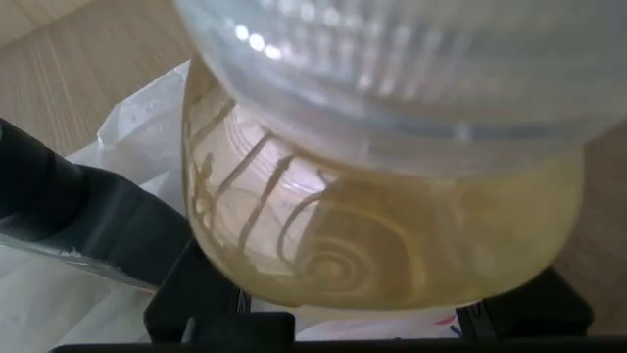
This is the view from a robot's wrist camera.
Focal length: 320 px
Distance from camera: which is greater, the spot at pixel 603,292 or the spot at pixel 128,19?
Ranking the spot at pixel 603,292 and the spot at pixel 128,19 by depth, the farther comes out as the spot at pixel 128,19.
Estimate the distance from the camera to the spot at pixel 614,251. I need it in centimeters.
The spot at pixel 614,251 has a depth from the camera of 15.2 cm.
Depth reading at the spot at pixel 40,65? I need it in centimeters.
The photo places the spot at pixel 40,65 at a depth of 29.6 cm.
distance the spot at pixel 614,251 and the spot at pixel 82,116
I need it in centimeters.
Taking depth into account, the spot at pixel 614,251 and the spot at pixel 82,116 are 34.9 cm apart.
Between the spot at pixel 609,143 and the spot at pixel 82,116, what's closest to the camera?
Of the two, the spot at pixel 609,143 and the spot at pixel 82,116, the one nearest the camera is the spot at pixel 609,143.
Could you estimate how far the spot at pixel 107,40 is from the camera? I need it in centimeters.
From the viewpoint of this photo, the spot at pixel 107,40 is 30.3 cm away.
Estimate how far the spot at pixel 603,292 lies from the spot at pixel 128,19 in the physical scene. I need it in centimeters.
The spot at pixel 603,292 lies at a distance from the spot at pixel 128,19 of about 41.8 cm.
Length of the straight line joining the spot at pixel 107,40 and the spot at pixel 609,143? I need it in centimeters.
The spot at pixel 609,143 lies at a distance from the spot at pixel 107,40 of about 39.9 cm.
